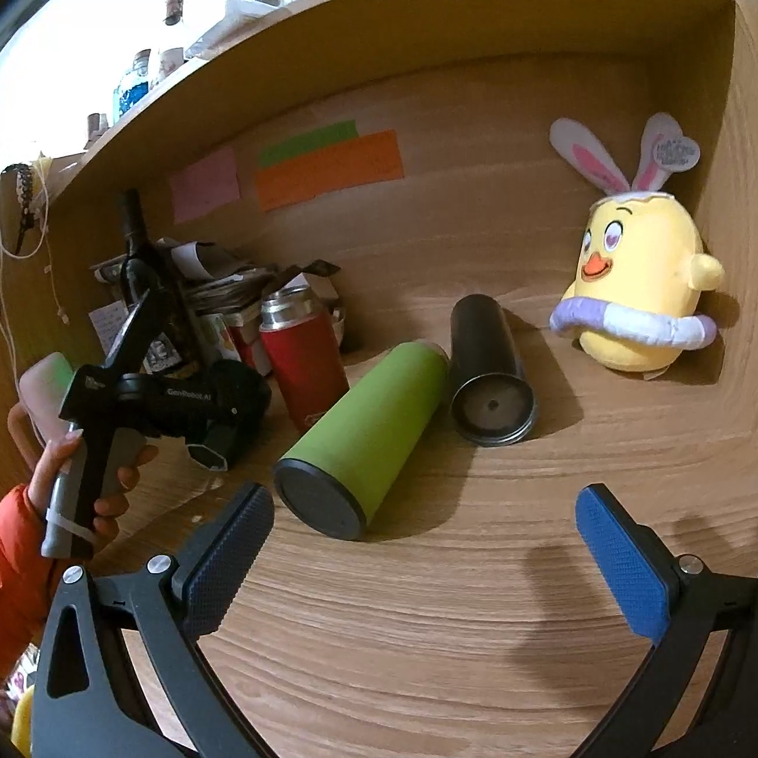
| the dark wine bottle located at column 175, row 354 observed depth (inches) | 13.7 |
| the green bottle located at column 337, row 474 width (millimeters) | 60 |
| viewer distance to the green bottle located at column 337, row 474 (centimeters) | 18.3 |
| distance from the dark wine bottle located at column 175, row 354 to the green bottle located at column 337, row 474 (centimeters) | 30.8 |
